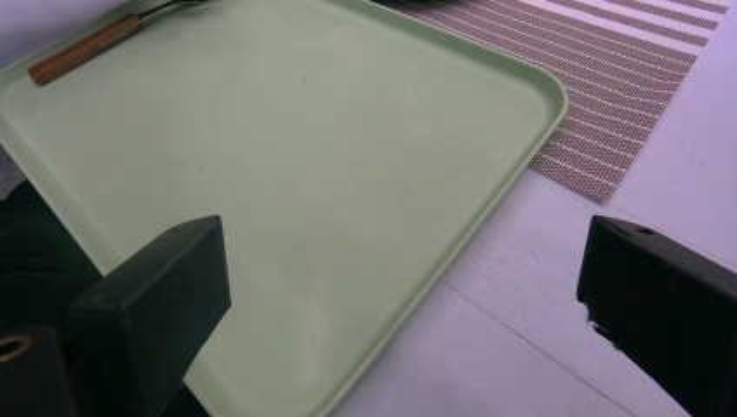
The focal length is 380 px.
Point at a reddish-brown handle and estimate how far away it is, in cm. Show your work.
Pixel: (124, 28)
Edges: (33, 78), (140, 20)
Size in pixels = sqrt((140 - 33)^2 + (78 - 20)^2) = 122 px
Actual size: about 9.6 cm
Distance from the camera = focal length * actual size / size in pixels = 380 * 9.6 / 122 = 29.9 cm
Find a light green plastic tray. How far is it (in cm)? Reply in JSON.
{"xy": [308, 117], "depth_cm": 25.9}
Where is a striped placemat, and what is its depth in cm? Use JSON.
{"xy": [617, 47], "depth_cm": 26.8}
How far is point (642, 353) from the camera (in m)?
0.077
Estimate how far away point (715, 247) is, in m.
0.185
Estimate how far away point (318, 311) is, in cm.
18.6
